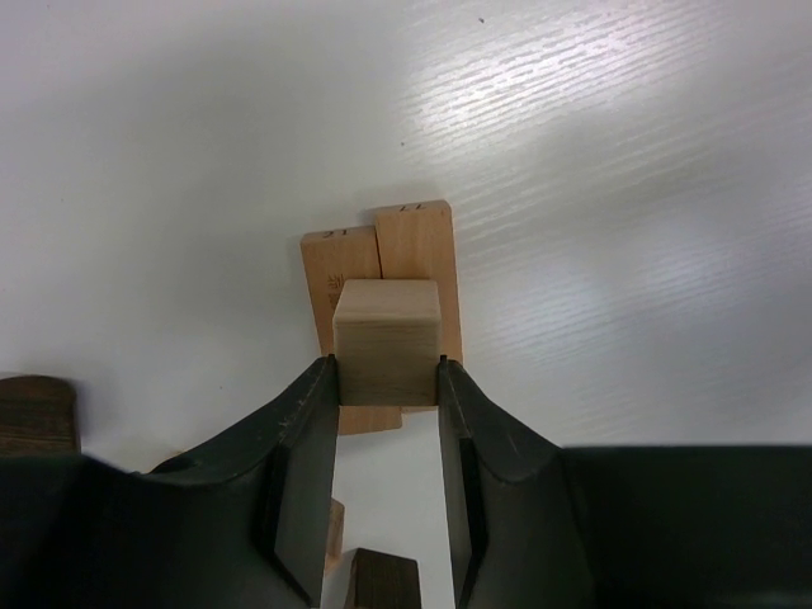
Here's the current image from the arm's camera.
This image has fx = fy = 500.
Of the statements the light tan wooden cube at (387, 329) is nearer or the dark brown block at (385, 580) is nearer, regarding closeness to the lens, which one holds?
The light tan wooden cube is nearer.
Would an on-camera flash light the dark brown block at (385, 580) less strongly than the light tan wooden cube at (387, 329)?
Yes.
